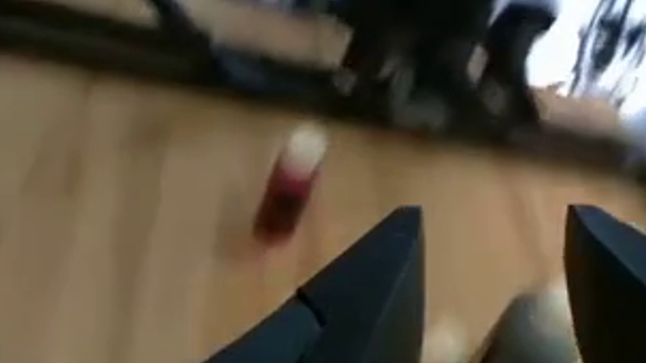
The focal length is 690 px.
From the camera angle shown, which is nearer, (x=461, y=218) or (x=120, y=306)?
(x=120, y=306)

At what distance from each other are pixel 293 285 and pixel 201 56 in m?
0.236

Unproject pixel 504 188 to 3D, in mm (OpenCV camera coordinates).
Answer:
(186, 8, 700)

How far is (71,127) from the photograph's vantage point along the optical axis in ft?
1.949

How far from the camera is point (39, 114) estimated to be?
1.949 feet

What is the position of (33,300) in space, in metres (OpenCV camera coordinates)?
(-0.178, 0.072, 0.479)

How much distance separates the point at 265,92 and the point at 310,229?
16.2cm

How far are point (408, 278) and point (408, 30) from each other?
1.722ft

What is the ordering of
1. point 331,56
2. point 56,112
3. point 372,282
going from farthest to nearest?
point 331,56, point 56,112, point 372,282

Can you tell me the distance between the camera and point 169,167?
593 mm

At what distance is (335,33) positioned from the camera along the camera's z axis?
0.817 metres

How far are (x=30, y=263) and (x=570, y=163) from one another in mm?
540

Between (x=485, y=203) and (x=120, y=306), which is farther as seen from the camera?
(x=485, y=203)

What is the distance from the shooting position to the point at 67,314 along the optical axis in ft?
1.569

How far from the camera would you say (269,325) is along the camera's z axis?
0.235ft

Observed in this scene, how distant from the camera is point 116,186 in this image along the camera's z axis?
22.20 inches

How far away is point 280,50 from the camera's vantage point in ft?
2.431

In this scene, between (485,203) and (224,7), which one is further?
(224,7)

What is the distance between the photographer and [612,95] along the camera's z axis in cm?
275.3

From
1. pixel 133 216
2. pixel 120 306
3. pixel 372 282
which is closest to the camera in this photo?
pixel 372 282

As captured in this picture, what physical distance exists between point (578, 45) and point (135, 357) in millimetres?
2313

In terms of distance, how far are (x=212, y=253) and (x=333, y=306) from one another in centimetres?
47.7

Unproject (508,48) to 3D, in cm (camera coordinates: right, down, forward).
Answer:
(14.9, -10.7, 54.0)
